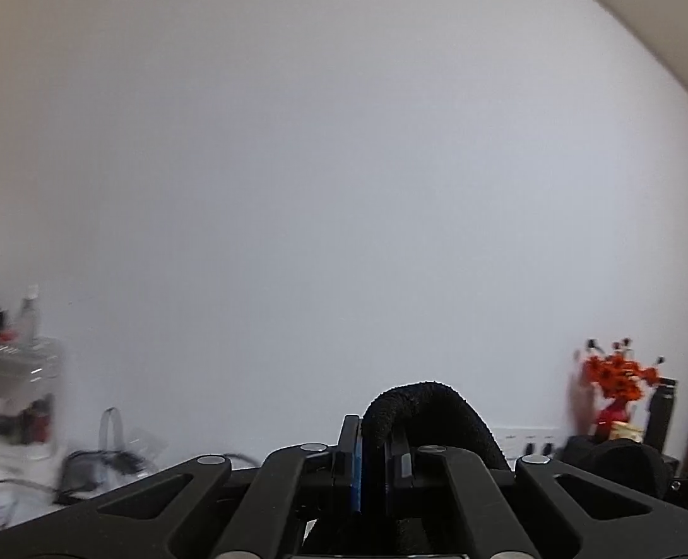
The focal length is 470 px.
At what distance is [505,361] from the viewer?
119.4 centimetres

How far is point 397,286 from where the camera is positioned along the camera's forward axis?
103.2cm

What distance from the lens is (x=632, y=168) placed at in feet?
4.544

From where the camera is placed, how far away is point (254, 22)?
847 mm

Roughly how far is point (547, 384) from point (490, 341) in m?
0.290

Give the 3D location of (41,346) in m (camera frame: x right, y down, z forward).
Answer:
(-0.523, 0.104, 0.683)

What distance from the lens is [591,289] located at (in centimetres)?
131.4

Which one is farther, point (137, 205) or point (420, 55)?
point (420, 55)

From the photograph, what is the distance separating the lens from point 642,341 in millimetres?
1471

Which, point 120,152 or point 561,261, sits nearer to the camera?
point 120,152

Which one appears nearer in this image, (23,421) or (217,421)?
(23,421)

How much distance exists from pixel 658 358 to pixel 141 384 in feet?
5.805

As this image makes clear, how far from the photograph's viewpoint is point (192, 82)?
811 mm

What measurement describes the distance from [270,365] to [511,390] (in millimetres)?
688

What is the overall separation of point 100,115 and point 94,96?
0.135ft

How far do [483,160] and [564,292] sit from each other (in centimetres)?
47.0

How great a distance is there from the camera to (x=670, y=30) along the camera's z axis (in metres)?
1.282

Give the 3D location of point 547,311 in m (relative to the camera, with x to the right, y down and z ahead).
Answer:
(0.573, 0.083, 1.236)

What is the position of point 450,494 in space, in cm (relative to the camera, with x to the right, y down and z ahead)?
(2.0, 4.0, 7.9)

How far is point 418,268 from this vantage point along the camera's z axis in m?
1.048

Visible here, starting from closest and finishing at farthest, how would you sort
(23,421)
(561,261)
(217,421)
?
1. (23,421)
2. (217,421)
3. (561,261)

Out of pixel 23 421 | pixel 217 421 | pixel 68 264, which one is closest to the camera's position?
pixel 23 421

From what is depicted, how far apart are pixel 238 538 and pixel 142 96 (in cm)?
88.5
